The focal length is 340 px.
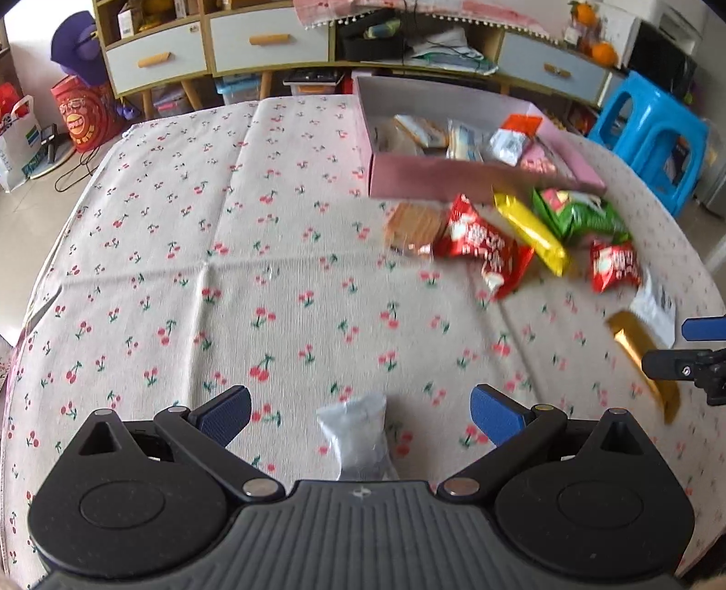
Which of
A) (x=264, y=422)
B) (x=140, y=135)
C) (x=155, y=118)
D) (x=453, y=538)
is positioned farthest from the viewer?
(x=155, y=118)

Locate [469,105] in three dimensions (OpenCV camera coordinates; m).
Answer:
(0.142, -0.256, 0.391)

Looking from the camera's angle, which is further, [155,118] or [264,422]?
[155,118]

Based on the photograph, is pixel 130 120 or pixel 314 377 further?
pixel 130 120

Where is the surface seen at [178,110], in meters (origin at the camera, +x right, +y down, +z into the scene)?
(-0.662, -0.675, 0.970)

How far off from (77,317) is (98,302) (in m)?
0.024

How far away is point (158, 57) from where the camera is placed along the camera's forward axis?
0.745 meters

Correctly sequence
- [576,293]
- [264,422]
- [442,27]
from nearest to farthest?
[264,422] → [576,293] → [442,27]

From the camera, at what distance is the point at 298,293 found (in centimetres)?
22.6

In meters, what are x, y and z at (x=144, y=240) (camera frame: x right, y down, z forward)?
(-0.188, -0.049, 0.249)

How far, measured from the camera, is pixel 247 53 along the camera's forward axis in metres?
0.822

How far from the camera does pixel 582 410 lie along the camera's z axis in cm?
18.6

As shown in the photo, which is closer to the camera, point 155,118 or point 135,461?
point 135,461

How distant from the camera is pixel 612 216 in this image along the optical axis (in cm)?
25.4

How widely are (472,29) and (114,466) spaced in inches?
56.35

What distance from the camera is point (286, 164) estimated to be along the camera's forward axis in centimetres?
31.0

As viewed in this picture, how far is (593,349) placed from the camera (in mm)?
215

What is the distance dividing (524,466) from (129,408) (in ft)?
0.701

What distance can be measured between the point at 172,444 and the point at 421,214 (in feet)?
0.723

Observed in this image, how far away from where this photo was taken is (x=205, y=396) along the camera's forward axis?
0.180 m

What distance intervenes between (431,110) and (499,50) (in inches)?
31.96

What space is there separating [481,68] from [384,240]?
101.6 centimetres

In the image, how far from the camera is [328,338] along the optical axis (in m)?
0.208
